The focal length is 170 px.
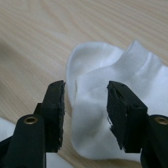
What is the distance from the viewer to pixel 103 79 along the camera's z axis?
0.109m

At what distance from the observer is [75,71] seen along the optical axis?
0.116 m

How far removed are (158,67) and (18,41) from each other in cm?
13.5

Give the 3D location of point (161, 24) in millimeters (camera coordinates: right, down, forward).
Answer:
(85, -66, 187)

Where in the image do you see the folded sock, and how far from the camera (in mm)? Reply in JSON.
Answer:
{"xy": [150, 88], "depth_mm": 110}

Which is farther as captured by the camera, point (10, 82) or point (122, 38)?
point (122, 38)

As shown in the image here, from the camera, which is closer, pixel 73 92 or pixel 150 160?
pixel 150 160

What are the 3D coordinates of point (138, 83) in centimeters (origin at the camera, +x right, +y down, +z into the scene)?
(3.5, 0.0, 10.9)

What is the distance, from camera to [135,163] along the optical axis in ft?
0.364

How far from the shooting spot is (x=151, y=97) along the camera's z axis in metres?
0.110

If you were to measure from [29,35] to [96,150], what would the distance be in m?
0.135

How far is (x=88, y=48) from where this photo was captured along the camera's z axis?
123 mm

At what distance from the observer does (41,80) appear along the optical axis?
0.148 meters

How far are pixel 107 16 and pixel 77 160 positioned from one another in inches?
6.05

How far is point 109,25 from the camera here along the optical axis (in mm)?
183

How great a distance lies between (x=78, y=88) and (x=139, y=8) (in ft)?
0.478

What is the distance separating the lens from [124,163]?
112 mm

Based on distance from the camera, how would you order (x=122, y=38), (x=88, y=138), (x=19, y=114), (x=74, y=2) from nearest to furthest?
1. (x=88, y=138)
2. (x=19, y=114)
3. (x=122, y=38)
4. (x=74, y=2)
